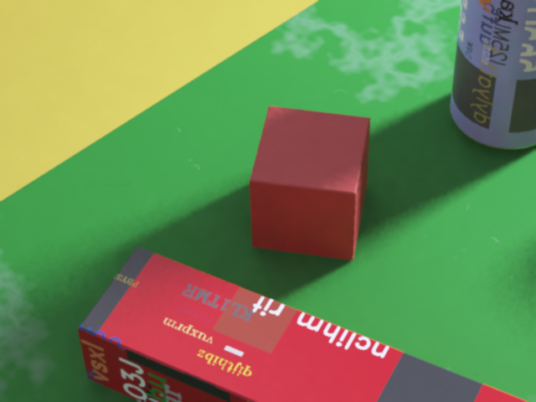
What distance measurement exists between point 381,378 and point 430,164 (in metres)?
0.155

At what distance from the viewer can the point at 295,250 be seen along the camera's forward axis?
65.6 cm

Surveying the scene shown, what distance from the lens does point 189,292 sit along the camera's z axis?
59.6 centimetres

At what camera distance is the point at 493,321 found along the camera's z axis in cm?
63.1

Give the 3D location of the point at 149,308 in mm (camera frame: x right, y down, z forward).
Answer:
(-48, 44, 591)

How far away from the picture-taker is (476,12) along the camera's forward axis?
64.1cm

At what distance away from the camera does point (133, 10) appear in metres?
1.885

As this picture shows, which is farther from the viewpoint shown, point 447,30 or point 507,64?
point 447,30

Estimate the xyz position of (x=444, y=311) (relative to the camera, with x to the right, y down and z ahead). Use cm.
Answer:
(7.7, 4.8, 63.5)

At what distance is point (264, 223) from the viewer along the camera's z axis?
2.116 feet

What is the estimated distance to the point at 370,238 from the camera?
662mm

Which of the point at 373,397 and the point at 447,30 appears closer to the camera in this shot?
the point at 373,397

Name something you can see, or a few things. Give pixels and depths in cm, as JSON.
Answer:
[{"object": "cube", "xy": [309, 182], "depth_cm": 62.4}]

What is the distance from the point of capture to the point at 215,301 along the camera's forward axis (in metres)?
0.593

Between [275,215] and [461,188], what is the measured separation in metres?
0.098

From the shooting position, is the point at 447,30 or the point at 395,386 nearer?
the point at 395,386

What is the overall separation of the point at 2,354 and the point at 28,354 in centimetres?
1.1

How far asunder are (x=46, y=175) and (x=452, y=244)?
194 millimetres
